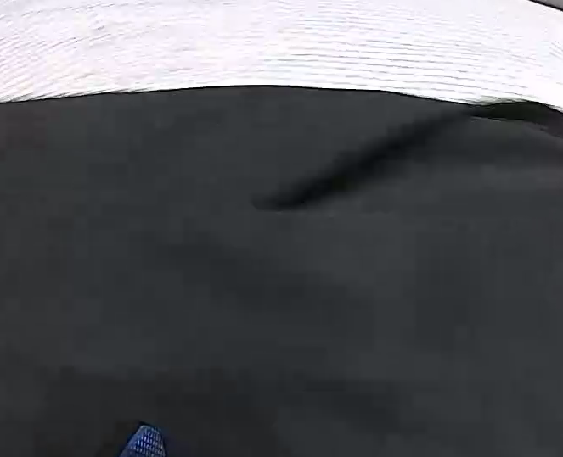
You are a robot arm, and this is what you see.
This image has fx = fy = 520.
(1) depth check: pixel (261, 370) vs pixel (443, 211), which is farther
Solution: Pixel (443, 211) is further.
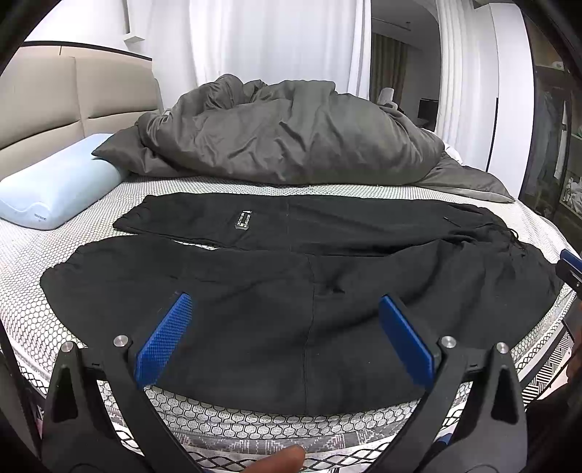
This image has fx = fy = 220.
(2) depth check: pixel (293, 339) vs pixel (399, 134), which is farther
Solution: Pixel (399, 134) is further.
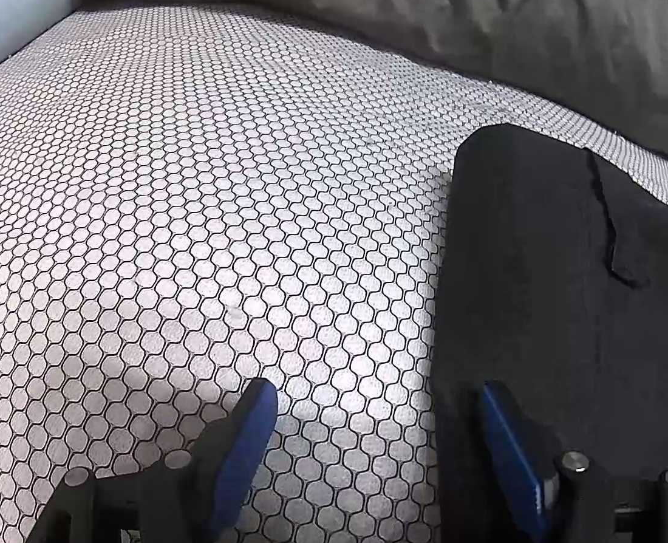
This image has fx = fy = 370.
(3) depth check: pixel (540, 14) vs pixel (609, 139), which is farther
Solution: Pixel (609, 139) is further.
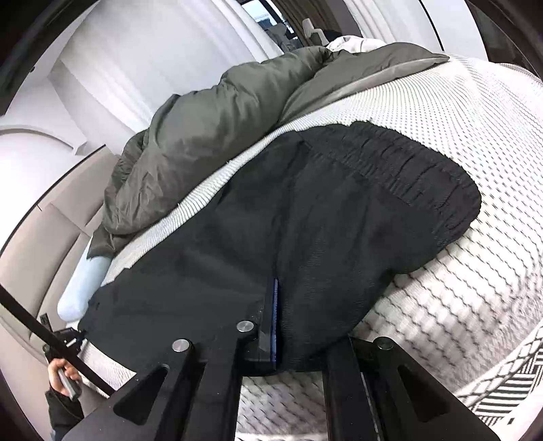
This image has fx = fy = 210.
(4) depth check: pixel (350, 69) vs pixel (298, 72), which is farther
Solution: Pixel (298, 72) is further.
